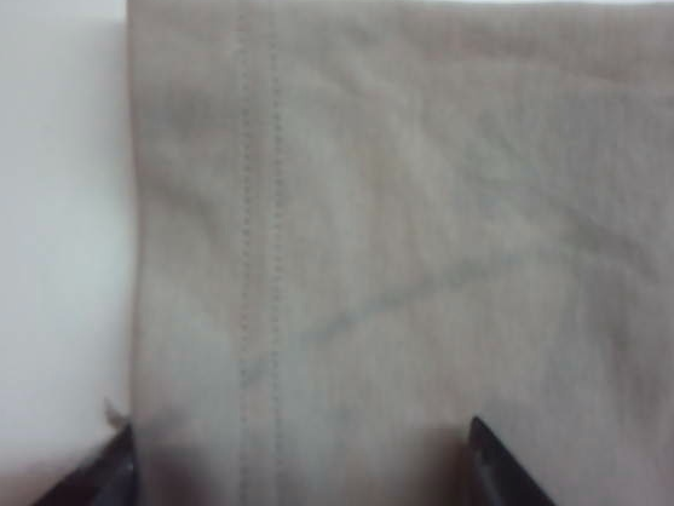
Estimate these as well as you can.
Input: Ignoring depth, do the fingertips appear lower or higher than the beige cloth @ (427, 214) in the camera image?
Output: lower
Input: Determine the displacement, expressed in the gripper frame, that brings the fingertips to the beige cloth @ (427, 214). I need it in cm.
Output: 2.3 centimeters to the right, 2.7 centimeters up and 3.1 centimeters forward
